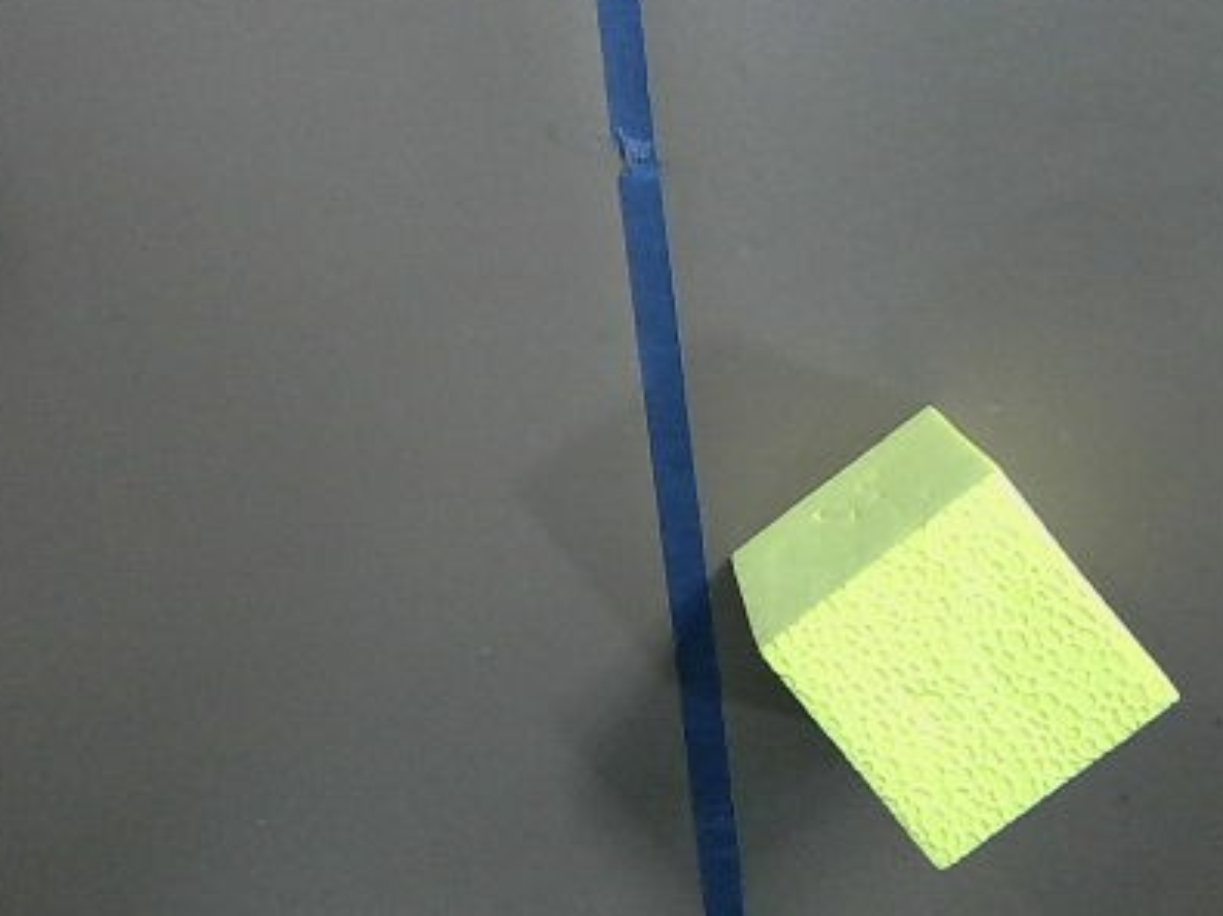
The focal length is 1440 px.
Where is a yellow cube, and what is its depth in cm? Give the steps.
Pixel: (924, 614)
Edge pixels: (821, 487), (1059, 784)
Size in pixels = sqrt((1059 - 821)^2 + (784 - 487)^2) = 381 px
Actual size ≈ 8.0 cm
Distance = focal length * actual size / size in pixels = 1440 * 8.0 / 381 = 30.2 cm
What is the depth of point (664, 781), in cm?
34.8
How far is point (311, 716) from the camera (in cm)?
34.9
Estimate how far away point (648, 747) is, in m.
0.35
